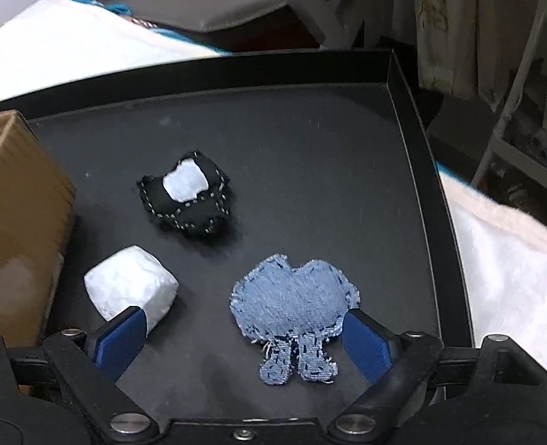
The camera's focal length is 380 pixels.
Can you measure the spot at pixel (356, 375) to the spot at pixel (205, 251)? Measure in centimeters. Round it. 12 cm
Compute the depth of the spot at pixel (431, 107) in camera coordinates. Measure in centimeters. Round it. 60 cm
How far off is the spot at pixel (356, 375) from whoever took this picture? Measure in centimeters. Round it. 18 cm
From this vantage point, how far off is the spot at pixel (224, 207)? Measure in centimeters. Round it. 23 cm
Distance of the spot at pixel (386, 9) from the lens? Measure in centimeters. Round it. 68 cm
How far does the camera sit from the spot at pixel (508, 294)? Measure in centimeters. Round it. 19 cm
